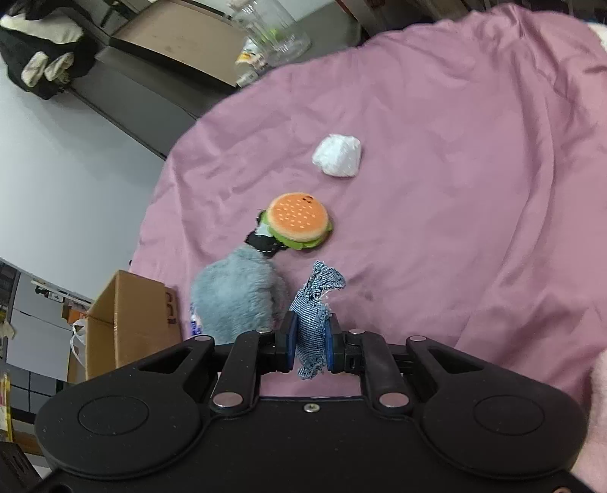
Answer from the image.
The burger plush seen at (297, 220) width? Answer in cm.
6.1cm
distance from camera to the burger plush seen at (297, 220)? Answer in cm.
24.6cm
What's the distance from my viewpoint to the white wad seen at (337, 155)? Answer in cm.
25.9cm
